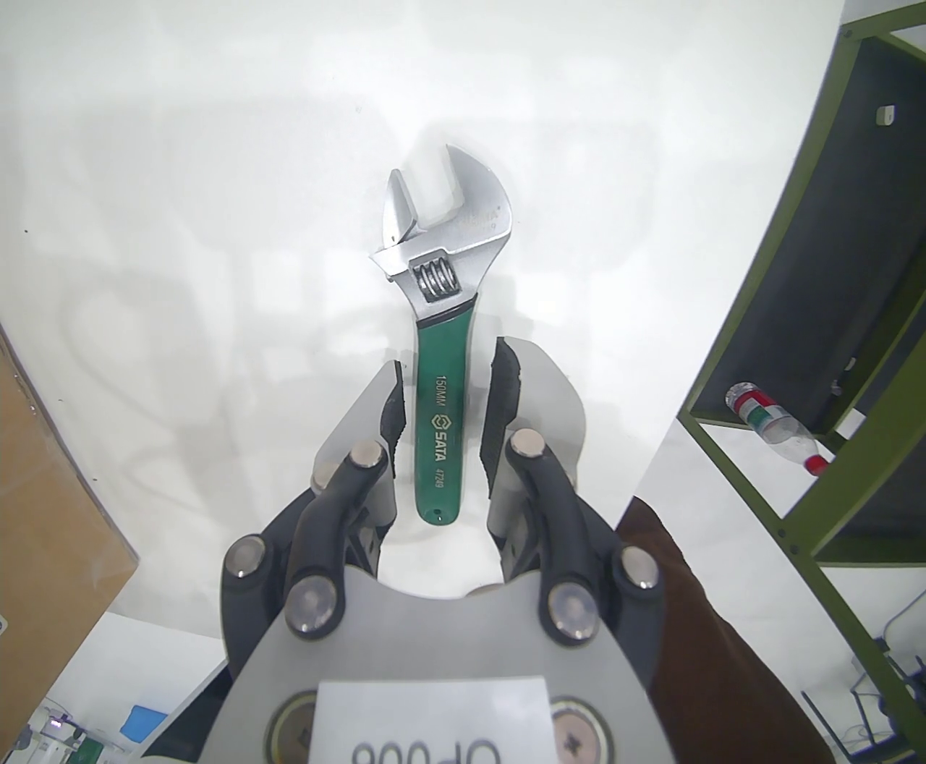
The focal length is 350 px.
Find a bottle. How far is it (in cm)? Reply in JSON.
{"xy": [771, 427], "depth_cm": 57.9}
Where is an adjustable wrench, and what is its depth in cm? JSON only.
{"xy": [443, 303], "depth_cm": 10.8}
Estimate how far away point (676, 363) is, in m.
0.120
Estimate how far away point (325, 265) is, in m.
0.114
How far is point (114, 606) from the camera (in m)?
0.273
